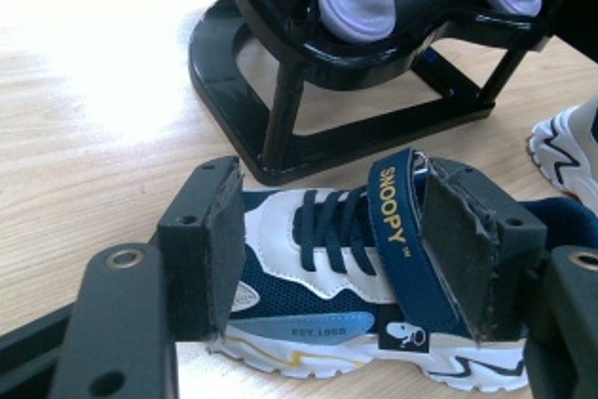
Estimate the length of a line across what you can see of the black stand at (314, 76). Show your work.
Physical size ≈ 28.6 cm
Endpoints: (192, 76), (511, 76)
Size in pixels = 511 - 192 = 319 px
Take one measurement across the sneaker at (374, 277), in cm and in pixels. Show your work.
Physical size ≈ 9.7 cm
Endpoints: (368, 361), (384, 159)
Size in pixels = √((384 - 368)² + (361 - 159)²) = 203 px
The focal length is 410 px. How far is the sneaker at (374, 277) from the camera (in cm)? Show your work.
Depth = focal length · physical size / size in pixels = 410 · 9.7 / 203 = 19.6 cm
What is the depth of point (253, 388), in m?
0.201
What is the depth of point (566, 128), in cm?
35.6
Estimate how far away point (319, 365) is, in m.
0.199
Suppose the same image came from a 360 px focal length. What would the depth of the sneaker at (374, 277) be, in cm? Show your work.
Depth = focal length · physical size / size in pixels = 360 · 9.7 / 203 = 17.2 cm
